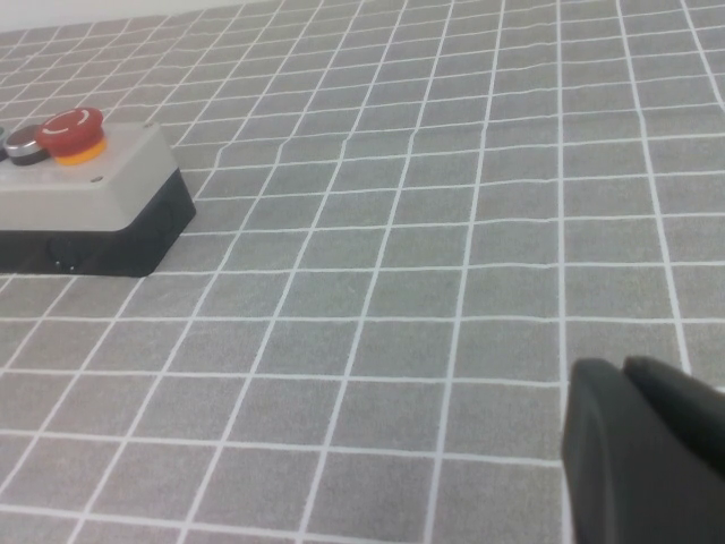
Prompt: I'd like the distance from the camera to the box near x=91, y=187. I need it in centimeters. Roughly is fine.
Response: 37 centimeters, roughly.

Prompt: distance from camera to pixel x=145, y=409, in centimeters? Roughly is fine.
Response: That's 32 centimeters.

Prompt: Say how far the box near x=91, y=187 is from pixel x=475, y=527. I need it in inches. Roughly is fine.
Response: I'd say 10 inches.

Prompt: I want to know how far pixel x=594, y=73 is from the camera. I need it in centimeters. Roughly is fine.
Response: It's about 47 centimeters away.

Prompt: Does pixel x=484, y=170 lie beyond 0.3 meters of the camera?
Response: yes

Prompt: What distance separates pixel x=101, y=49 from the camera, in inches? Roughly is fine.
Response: 29 inches, roughly.

